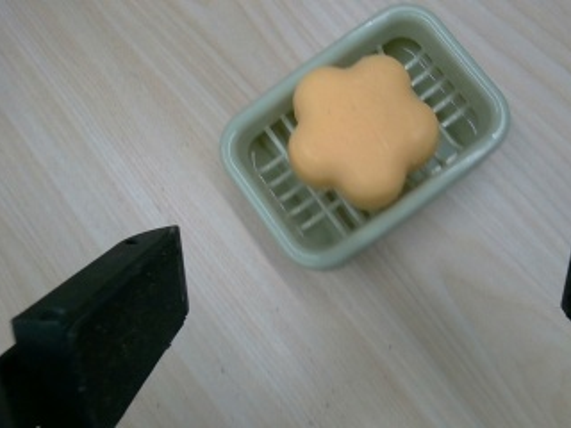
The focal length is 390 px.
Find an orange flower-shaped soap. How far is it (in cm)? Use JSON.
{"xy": [363, 138], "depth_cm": 15.9}
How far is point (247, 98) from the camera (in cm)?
21.4
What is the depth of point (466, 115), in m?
0.192
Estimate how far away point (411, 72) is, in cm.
20.3
